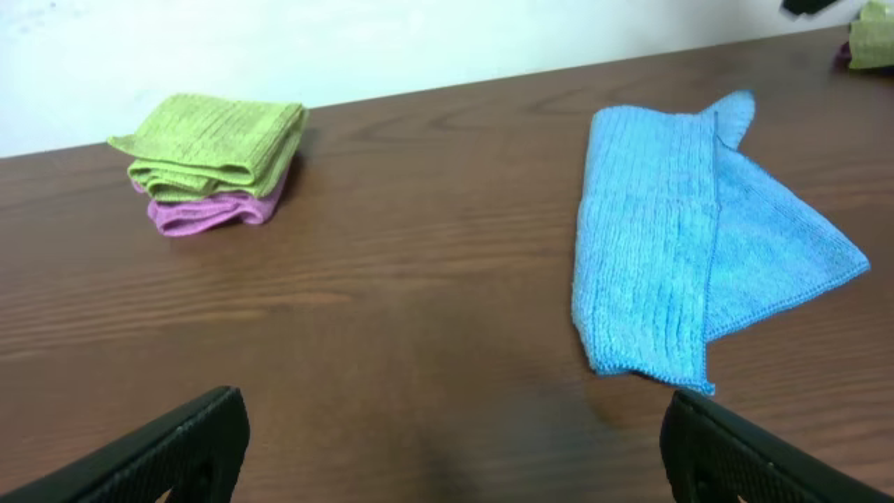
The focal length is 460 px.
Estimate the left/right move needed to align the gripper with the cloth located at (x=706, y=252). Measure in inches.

6.7 to the right

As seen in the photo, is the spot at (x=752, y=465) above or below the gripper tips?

below

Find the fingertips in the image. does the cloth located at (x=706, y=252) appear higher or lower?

higher

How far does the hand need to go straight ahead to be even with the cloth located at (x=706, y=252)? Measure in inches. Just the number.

7.9

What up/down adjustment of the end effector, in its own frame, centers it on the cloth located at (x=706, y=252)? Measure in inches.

2.4 down

